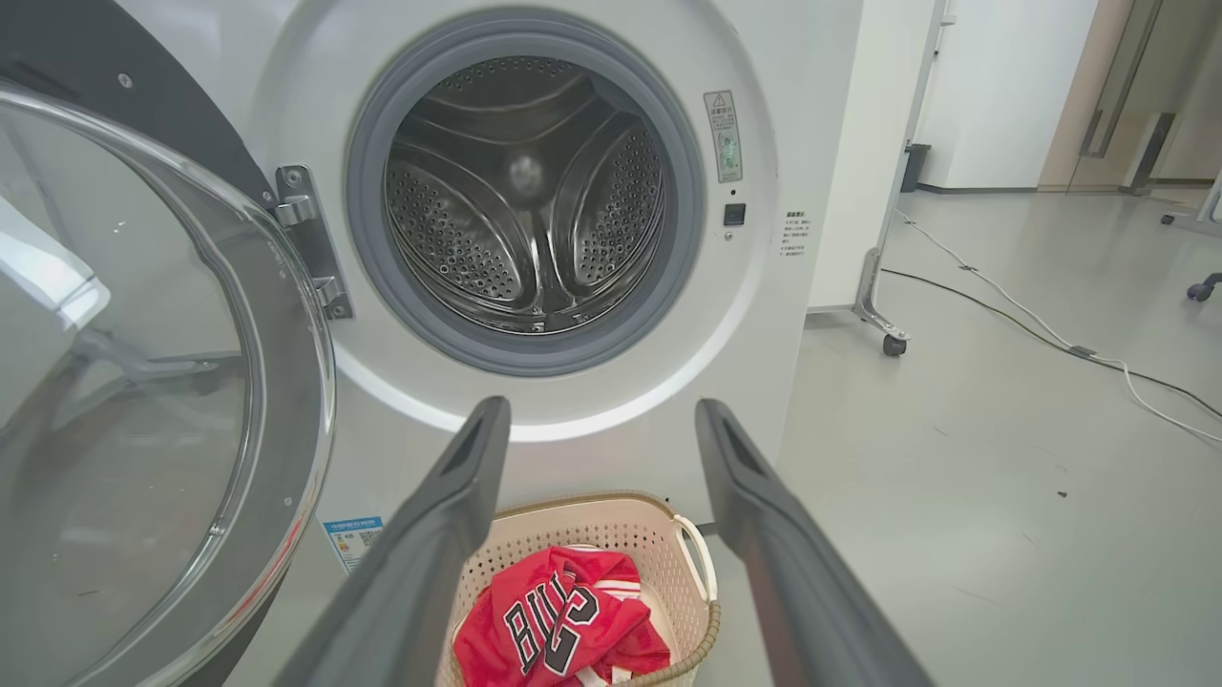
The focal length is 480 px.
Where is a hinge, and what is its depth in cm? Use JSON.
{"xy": [299, 213], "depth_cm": 35.8}
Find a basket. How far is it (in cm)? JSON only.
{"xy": [625, 521], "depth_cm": 54.8}
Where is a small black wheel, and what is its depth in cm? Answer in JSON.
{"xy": [893, 344], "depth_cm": 108.6}
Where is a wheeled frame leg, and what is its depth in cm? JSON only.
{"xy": [863, 308], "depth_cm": 118.1}
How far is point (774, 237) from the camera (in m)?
0.445
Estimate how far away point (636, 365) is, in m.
0.509
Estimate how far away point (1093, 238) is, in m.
2.028
